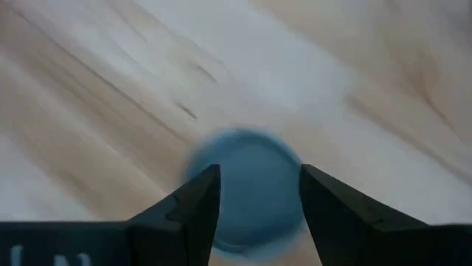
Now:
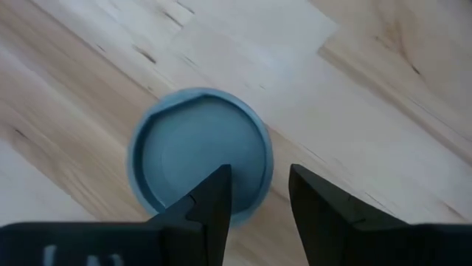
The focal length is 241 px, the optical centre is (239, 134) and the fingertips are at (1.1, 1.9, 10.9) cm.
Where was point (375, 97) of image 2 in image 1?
[399, 141]
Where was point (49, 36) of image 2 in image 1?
[95, 92]
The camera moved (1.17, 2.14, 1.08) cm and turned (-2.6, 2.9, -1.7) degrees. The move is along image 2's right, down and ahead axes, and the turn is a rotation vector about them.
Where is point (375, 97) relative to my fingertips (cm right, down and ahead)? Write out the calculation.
Same point in image 1: (399, 141)
Lens distortion: small
With the camera's turn undone = (399, 141) rotated by (2.6, -2.9, 1.7) degrees = (382, 134)
Parallax in y = 134 - 97 = 37 px
Pixels from centre = 134 - 134 = 0 px
Depth = (focal length * move down - pixels from centre * move ahead) / parallax = (241 * 2.14 - 0 * 1.08) / 37 = (515.74 - 0) / 37 = 515.74 / 37 = 13.9 cm
Right of the camera = (x - centre x) * depth / focal length = (375 - 239) * 13.9 / 241 = 7.8 cm
Down from the camera = (y - centre y) * depth / focal length = (97 - 134) * 13.9 / 241 = -2.1 cm
Offset = (right, down, depth) - fingertips = (7.8, -2.1, 13.9) - (1.1, 1.9, 10.9) = (6.7, -4.0, 3.0) cm
Would the fingertips close on that exact spot? no
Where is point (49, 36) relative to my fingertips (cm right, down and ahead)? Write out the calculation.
Same point in image 1: (95, 92)
Lens distortion: small
With the camera's turn undone = (95, 92) rotated by (2.6, -2.9, 1.7) degrees = (78, 74)
Parallax in y = 74 - 36 = 38 px
Pixels from centre = 74 - 134 = -60 px
Depth = (focal length * move down - pixels from centre * move ahead) / parallax = (241 * 2.14 - (-60) * 1.08) / 38 = (515.74 - (-64.8)) / 38 = 580.54 / 38 = 15.3 cm
Right of the camera ≈ -12.3 cm
Down from the camera ≈ -6.3 cm
Offset = (right, down, depth) - fingertips = (-12.3, -6.3, 15.3) - (1.1, 1.9, 10.9) = (-13.4, -8.2, 4.4) cm
Would the fingertips close on that exact spot? no
